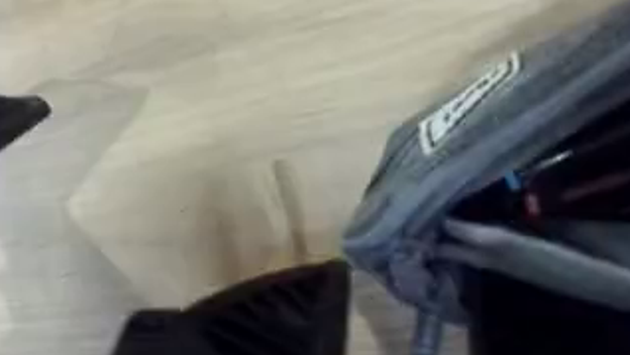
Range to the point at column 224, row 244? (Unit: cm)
The point at column 224, row 244 has a depth from the camera of 29.5 centimetres.
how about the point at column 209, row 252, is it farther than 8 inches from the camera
yes
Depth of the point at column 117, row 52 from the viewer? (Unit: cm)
Looking through the camera, the point at column 117, row 52 is about 31.1 centimetres away.
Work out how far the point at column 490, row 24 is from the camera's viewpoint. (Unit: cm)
The depth of the point at column 490, row 24 is 24.5 centimetres.
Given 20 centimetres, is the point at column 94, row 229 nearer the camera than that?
no
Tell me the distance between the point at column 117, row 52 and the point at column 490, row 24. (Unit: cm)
The direct distance between the point at column 117, row 52 and the point at column 490, row 24 works out to 15.4 centimetres.
